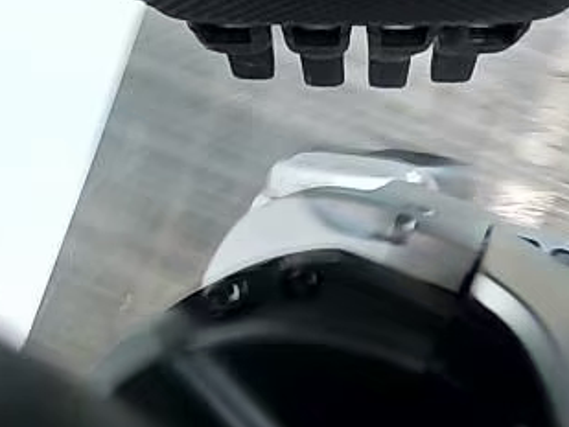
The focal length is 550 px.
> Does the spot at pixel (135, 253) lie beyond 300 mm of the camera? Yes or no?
Yes
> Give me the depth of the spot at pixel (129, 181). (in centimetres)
The camera is 64.7 cm from the spot at pixel (129, 181).
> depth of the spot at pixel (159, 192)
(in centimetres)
64.3 cm from the camera.
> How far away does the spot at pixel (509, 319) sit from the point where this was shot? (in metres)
Its depth is about 0.050 m.
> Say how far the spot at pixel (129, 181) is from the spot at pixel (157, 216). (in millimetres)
Approximately 50 mm.
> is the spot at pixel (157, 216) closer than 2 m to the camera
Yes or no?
Yes
